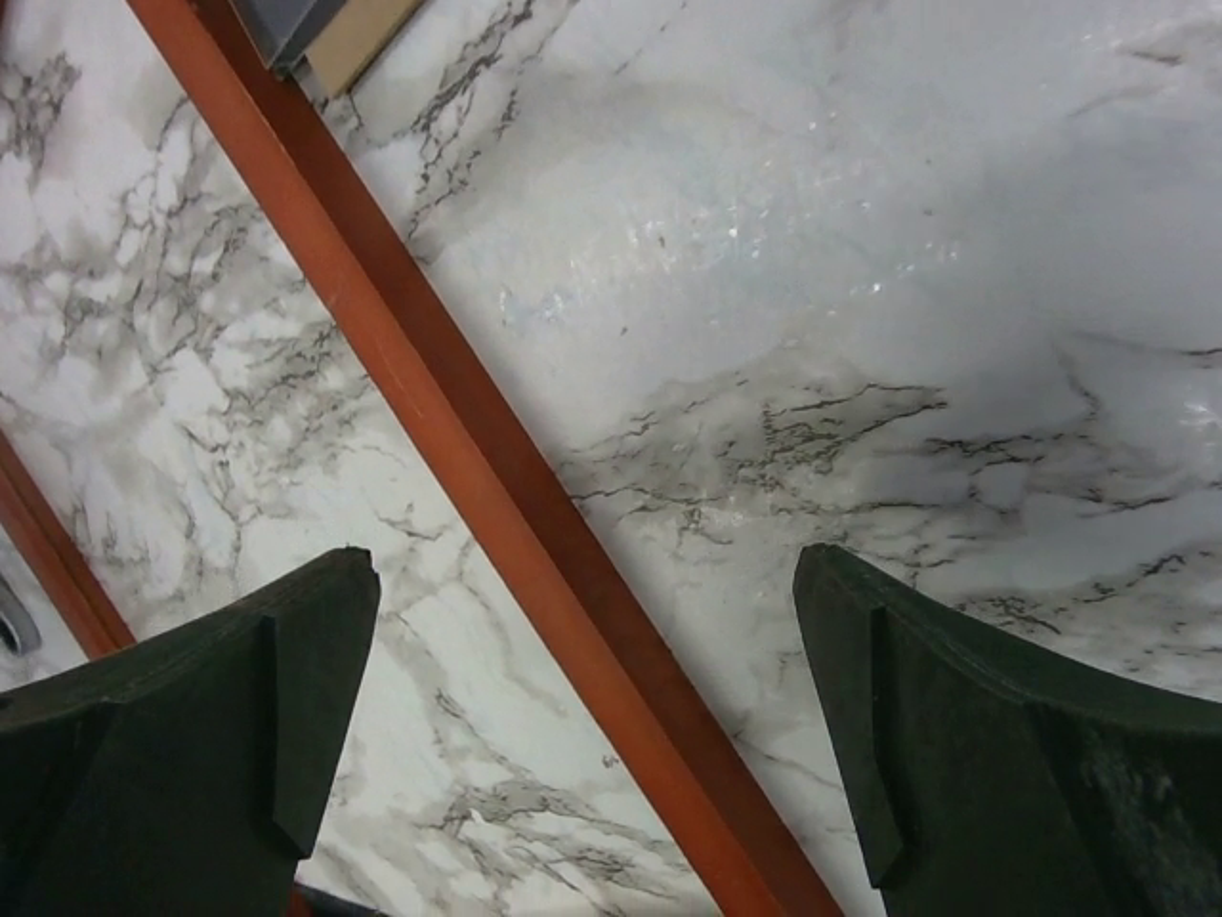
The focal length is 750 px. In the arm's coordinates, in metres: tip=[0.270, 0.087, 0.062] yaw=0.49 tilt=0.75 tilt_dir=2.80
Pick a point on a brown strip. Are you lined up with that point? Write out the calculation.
Brown strip: at (520, 514)
Spot straight below the gripper: (696, 483)
Error right in the picture: about -0.042 m
Error up in the picture: about -0.011 m
Picture right, in the arm's axes = (cos(yaw), sin(yaw)) = (cos(0.49), sin(0.49)) = (0.882, 0.471)
Picture up, in the arm's axes = (-sin(yaw), cos(yaw)) = (-0.471, 0.882)
Move = error right * picture right + error up * picture up = -0.042 * (0.882, 0.471) + (-0.011) * (-0.471, 0.882) = (-0.032, -0.029) m
Goal = tip + move = (0.270, 0.087) + (-0.032, -0.029) = (0.238, 0.058) m
Distance to move = sqrt((-0.032)^2 + (-0.029)^2) = 0.043 m
Lined up (within 0.02 m)? 0.043 >= 0.02, so no
